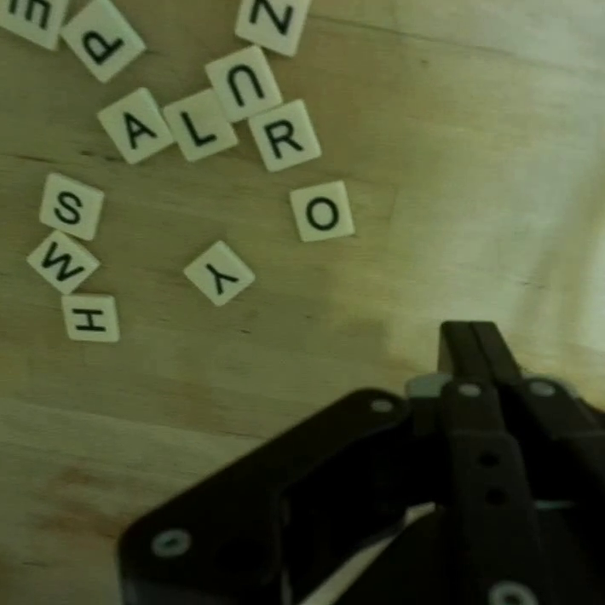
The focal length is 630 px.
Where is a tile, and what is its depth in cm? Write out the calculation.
Location: (239, 73)
Edge pixels: (217, 95), (272, 73)
Apparent size = √((272 − 217)² + (95 − 73)²) = 59 px
True size ≈ 1.9 cm
Distance from the camera = focal length × true size ÷ apparent size = 630 × 1.9 ÷ 59 = 20.3 cm
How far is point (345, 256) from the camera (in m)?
0.222
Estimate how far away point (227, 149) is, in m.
0.207
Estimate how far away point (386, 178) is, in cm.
20.9
